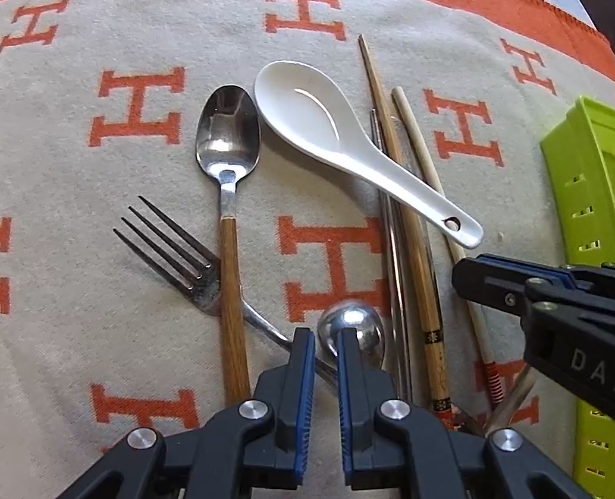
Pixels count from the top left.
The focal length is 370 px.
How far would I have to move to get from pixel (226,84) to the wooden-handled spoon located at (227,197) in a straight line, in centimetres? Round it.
6 cm.
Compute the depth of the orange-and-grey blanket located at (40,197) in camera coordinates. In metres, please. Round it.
0.13 m.
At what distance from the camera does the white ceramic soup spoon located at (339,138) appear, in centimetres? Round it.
17 cm.
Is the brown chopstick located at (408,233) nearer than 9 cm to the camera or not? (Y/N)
N.
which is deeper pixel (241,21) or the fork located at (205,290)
Pixel (241,21).
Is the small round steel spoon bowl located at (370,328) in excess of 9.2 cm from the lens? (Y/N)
Y.
